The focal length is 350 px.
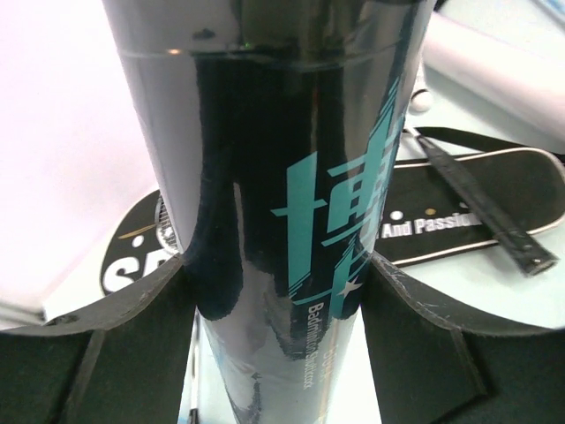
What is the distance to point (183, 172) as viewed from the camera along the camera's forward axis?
0.254 ft

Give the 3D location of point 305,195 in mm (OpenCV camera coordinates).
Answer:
(5, -4, 77)

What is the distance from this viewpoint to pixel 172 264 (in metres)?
0.12

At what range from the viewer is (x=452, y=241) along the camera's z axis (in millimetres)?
372

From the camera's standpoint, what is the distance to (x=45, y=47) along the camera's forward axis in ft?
1.64

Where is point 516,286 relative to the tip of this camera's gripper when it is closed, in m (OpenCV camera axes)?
(0.228, 0.053, 0.185)

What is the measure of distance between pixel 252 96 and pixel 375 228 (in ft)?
0.20

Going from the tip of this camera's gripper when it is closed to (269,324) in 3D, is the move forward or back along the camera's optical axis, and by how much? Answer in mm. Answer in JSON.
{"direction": "back", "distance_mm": 39}

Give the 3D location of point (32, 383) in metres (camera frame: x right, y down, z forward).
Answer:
(-0.038, 0.025, 0.051)

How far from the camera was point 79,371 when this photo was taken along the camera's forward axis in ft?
0.19

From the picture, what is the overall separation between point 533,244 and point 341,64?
0.34 meters

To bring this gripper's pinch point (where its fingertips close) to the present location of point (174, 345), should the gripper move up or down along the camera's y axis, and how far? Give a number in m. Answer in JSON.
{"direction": "down", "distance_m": 0.022}

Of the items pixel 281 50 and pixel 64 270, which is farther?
pixel 64 270

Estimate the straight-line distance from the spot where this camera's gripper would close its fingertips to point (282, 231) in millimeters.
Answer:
68

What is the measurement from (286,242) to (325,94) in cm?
3.7

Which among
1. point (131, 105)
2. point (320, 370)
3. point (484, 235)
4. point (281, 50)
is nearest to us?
point (281, 50)

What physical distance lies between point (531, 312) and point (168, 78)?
378 mm

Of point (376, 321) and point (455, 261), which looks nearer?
point (376, 321)

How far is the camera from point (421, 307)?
0.08m

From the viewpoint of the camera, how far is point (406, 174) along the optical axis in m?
0.44

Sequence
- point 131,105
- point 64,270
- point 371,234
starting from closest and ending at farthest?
point 371,234
point 131,105
point 64,270

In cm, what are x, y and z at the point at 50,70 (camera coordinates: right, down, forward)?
(-35.6, -21.9, 51.7)

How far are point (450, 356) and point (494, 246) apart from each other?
345mm

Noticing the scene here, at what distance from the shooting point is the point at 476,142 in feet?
1.39

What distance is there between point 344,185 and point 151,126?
0.04 meters

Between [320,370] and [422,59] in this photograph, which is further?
[422,59]

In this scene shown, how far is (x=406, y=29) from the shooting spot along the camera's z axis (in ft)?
0.20
